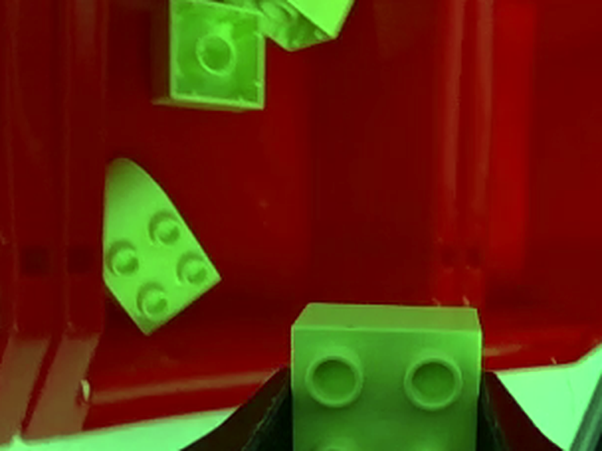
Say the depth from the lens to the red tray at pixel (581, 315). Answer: 32.7 cm
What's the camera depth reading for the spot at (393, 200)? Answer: 25.9 cm
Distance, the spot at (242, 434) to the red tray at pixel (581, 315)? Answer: 25.6 cm
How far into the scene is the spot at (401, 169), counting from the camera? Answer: 25.5 cm
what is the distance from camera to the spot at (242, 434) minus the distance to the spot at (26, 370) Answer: -8.6 cm
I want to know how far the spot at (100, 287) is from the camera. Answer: 18.9 cm
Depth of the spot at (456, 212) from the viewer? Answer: 24.2 cm
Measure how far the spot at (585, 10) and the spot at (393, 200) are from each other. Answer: 13.4 cm
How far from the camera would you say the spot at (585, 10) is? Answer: 31.8 cm
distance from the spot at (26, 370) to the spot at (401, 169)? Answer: 12.7 cm
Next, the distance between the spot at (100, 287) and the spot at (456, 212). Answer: 11.1 cm
